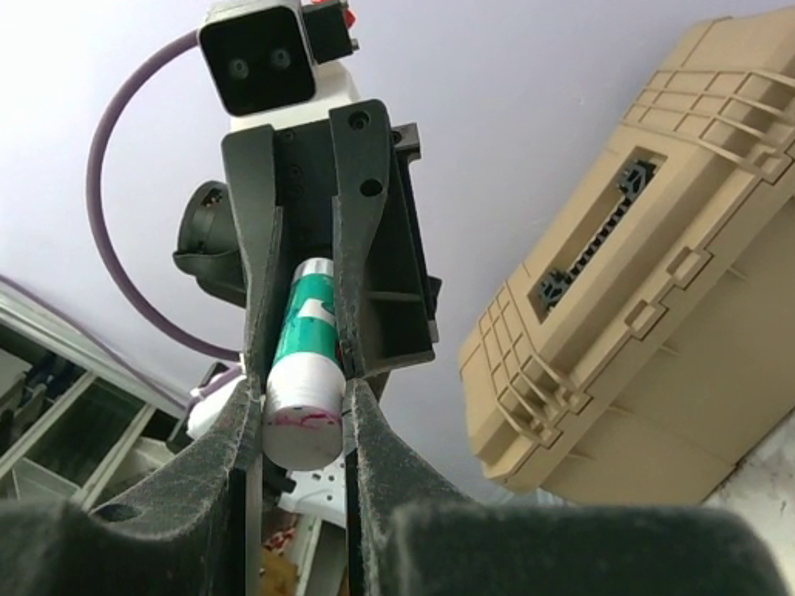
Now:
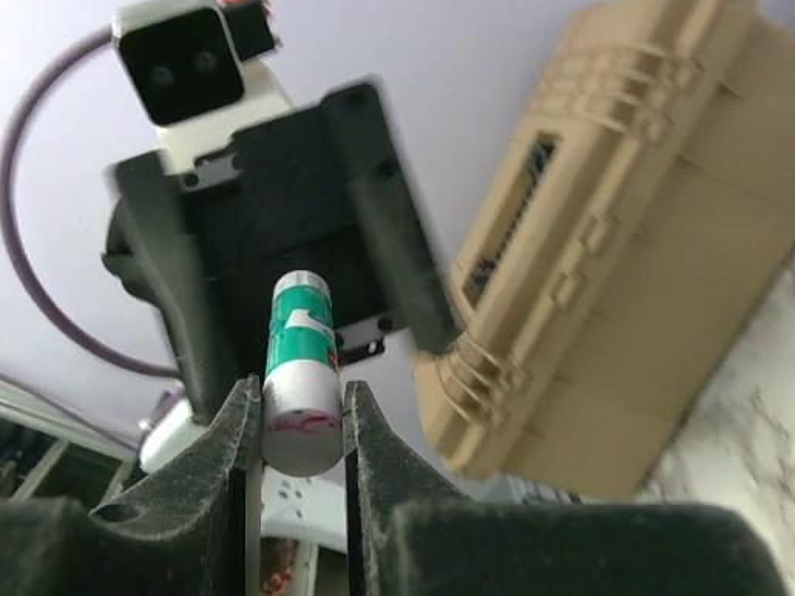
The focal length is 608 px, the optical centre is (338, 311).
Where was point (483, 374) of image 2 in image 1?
[541, 388]
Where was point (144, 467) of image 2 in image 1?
[189, 430]
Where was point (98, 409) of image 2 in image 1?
[141, 356]
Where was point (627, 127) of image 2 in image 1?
[743, 158]
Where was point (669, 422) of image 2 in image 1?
[725, 465]
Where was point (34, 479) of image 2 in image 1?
[62, 404]
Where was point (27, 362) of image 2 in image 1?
[79, 299]
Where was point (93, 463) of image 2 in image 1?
[119, 399]
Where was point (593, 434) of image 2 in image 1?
[642, 465]
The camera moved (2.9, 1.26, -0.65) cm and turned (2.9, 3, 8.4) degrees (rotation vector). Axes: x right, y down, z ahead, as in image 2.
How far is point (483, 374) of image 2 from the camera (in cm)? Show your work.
Same point in image 1: (541, 388)
Lens distortion: small
Corrected for the turn = (541, 388) rotated by (-2.9, -3, -8.4) degrees = (519, 390)
Disparity in x = 519 − 483 = 36 px
Pixels from centre = 519 − 338 = 181 px
Depth = (focal length × move right − pixels from centre × move ahead) ÷ disparity = (608 × 2.9 − 181 × (-0.65)) ÷ 36 = (1763.2 − (-117.65)) ÷ 36 = 1880.85 ÷ 36 = 52.2 cm
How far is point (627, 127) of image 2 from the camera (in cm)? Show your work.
Same point in image 1: (743, 158)
Lens distortion: small
Corrected for the turn = (743, 158) rotated by (-2.9, -3, -8.4) degrees = (671, 142)
Disparity in x = 671 − 627 = 44 px
Pixels from centre = 671 − 338 = 333 px
Depth = (focal length × move right − pixels from centre × move ahead) ÷ disparity = (608 × 2.9 − 333 × (-0.65)) ÷ 44 = (1763.2 − (-216.45)) ÷ 44 = 1979.65 ÷ 44 = 45.0 cm
